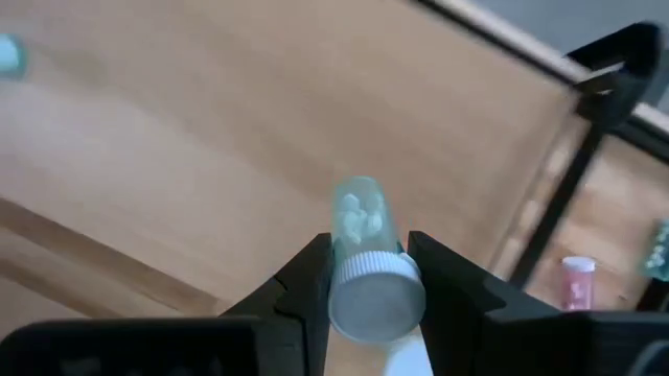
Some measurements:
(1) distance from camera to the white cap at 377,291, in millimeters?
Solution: Its depth is about 81mm.
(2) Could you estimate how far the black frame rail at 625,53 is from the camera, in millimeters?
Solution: Approximately 326mm.
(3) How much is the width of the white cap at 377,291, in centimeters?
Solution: I'd put it at 2.4cm.
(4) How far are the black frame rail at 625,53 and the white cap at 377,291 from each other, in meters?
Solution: Roughly 0.394m.
